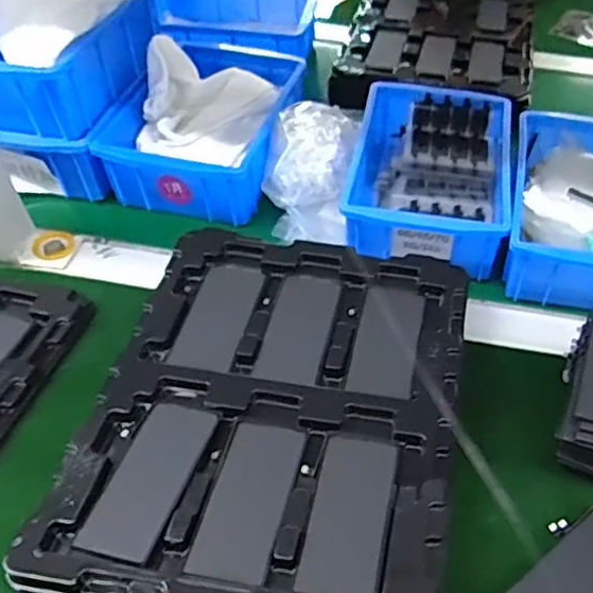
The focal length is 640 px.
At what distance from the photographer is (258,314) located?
0.46 m

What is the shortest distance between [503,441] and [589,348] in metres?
0.09

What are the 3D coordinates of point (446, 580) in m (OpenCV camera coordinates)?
(0.083, 0.158, 0.333)

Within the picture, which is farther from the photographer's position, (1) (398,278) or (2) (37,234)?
(2) (37,234)

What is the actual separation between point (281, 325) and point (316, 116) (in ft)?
0.73

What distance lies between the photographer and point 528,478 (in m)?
0.40

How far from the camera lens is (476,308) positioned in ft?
1.68

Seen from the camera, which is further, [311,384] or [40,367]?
[40,367]

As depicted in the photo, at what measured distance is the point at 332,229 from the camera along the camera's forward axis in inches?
22.86

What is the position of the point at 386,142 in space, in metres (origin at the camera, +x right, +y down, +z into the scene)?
(0.093, -0.152, 0.650)

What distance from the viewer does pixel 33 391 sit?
0.46m

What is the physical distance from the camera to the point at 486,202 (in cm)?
54.8

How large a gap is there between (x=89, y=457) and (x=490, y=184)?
0.40m

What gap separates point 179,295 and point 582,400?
11.19 inches

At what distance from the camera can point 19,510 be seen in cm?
40.7

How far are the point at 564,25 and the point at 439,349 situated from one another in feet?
2.29

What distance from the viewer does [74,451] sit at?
0.38 m

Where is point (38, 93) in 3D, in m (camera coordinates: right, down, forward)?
(-0.196, -0.154, 0.553)

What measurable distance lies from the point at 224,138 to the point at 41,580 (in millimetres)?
431

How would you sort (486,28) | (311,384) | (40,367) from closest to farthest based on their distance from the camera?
1. (311,384)
2. (40,367)
3. (486,28)

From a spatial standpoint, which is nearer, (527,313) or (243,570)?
(243,570)

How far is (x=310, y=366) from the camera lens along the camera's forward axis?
0.42 m

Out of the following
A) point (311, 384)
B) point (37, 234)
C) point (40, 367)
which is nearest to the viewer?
point (311, 384)
